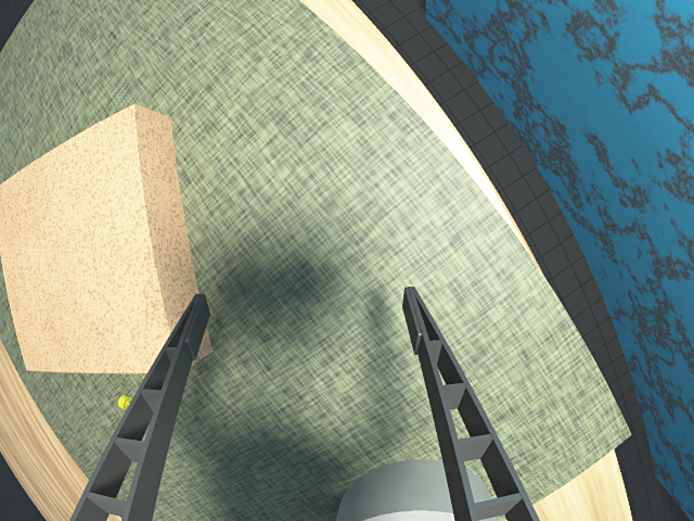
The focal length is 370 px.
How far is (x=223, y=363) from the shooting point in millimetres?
221

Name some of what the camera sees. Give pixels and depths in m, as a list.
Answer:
- box (98, 249): 0.185 m

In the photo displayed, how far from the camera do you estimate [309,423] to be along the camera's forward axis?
0.710 feet

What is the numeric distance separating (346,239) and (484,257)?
75mm

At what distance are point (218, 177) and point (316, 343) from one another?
0.373ft

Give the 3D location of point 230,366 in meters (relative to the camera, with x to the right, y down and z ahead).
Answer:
(-0.073, 0.067, 0.221)

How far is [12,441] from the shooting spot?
0.972 ft

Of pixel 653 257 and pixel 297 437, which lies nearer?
pixel 297 437

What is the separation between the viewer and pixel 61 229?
0.620 feet

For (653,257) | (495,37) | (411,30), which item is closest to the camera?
(653,257)

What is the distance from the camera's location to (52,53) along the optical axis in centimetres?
22.3

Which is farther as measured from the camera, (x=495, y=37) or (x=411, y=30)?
(x=411, y=30)

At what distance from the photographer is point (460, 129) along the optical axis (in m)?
0.748

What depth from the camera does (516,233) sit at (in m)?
0.187

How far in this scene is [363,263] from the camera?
200 millimetres

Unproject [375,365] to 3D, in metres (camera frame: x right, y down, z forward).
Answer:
(0.017, 0.059, 0.205)

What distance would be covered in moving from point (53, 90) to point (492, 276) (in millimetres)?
367

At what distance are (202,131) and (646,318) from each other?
0.769m
